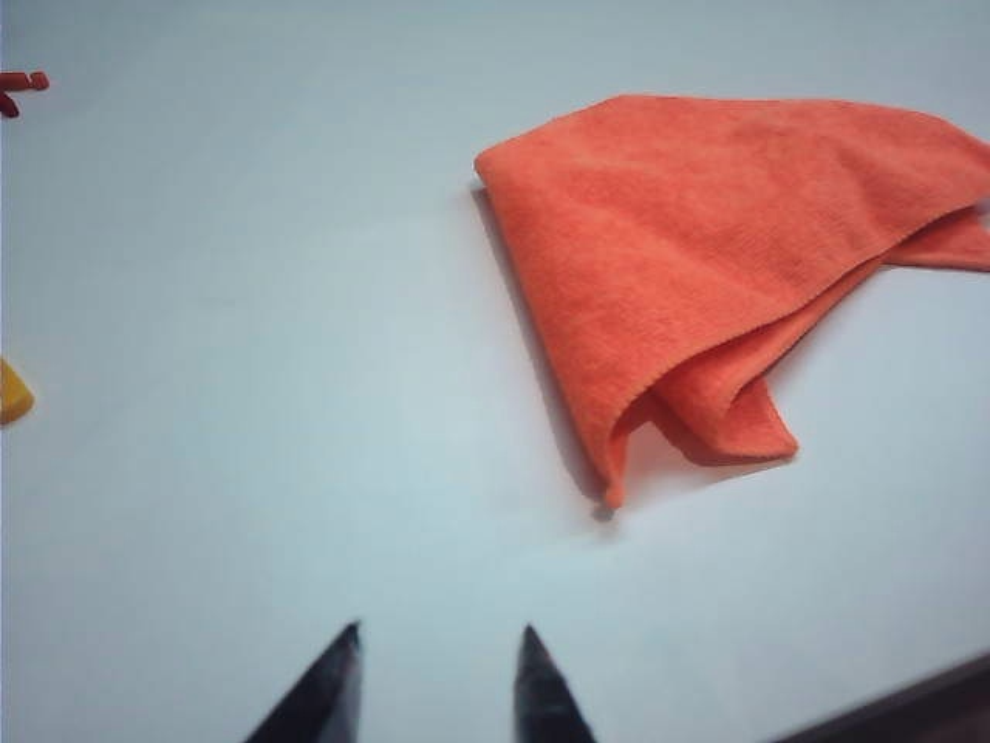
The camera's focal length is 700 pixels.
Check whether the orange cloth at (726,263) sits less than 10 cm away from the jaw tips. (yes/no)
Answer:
No
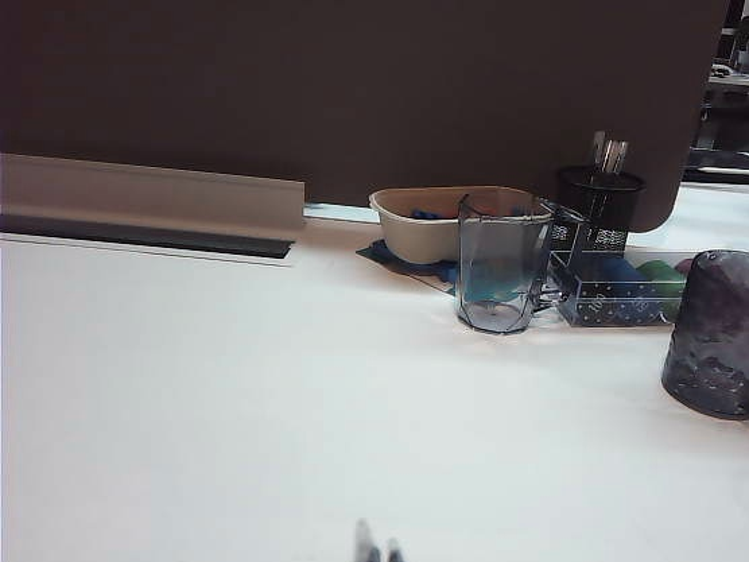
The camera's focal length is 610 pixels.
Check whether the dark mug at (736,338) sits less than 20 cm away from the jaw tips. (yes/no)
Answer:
No
